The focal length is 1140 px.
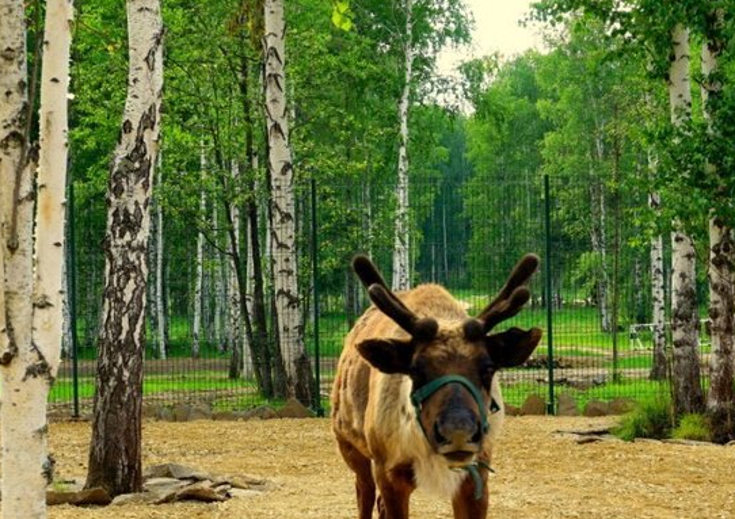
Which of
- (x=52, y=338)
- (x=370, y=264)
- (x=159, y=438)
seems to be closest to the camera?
(x=52, y=338)

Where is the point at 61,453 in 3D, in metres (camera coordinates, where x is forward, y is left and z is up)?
(12.52, 3.35, -2.13)

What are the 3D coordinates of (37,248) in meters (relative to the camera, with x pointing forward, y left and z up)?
(3.81, 1.09, 0.03)

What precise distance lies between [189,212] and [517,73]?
47.3m

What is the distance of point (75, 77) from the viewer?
74.1 feet

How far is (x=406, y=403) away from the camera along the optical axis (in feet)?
14.8

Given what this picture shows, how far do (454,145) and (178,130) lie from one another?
50333 millimetres

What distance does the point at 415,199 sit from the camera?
21196mm

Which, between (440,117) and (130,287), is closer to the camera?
(130,287)

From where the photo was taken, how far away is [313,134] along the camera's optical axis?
110 ft

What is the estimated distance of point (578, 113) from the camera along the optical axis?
41.9 m

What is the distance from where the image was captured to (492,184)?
17.5 metres

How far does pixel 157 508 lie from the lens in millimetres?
8977

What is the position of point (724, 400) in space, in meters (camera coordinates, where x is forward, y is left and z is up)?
(13.03, -4.12, -1.62)

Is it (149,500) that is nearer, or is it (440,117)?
(149,500)

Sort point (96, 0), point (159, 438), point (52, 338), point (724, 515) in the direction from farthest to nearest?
point (96, 0) > point (159, 438) > point (724, 515) > point (52, 338)

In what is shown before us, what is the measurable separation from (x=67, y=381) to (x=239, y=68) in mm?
6982

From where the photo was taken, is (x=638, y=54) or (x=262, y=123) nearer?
(x=638, y=54)

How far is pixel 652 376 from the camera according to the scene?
1925cm

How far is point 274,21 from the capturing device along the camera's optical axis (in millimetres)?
16937

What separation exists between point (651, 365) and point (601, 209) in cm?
348

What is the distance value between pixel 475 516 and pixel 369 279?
1.03 m

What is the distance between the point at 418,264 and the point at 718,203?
718cm
